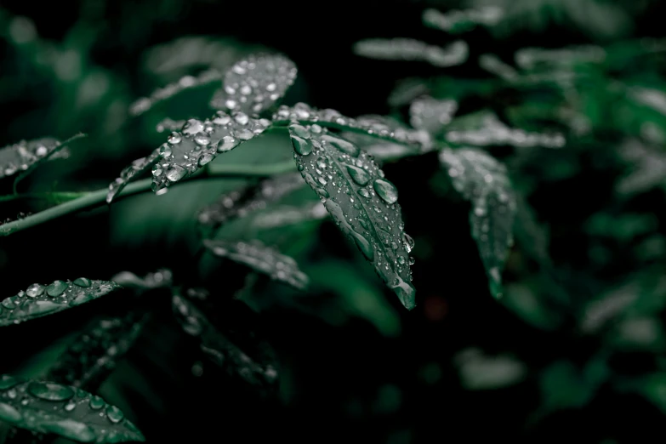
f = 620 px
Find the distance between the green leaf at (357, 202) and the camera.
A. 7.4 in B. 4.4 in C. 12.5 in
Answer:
B
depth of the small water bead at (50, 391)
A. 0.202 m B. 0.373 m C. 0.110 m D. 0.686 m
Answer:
C
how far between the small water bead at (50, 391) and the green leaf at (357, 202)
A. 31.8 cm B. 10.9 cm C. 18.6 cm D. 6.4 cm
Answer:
D
